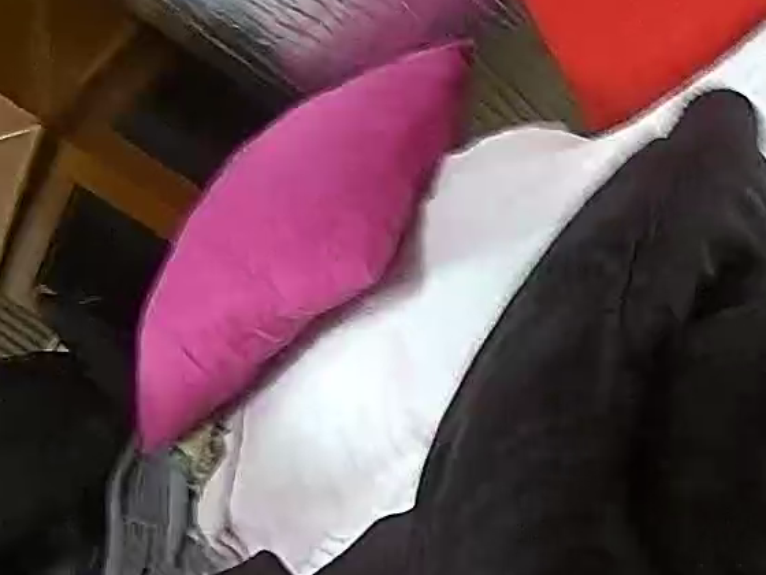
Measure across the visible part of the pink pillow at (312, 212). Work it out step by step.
Physical size ≈ 40.8 cm
Edges: (137, 355), (460, 92)
Size in pixels = sqrt((460 - 137)^2 + (355 - 92)^2) = 417 px
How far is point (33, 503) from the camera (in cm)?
79.1
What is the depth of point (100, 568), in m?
0.822
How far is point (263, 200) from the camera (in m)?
0.713
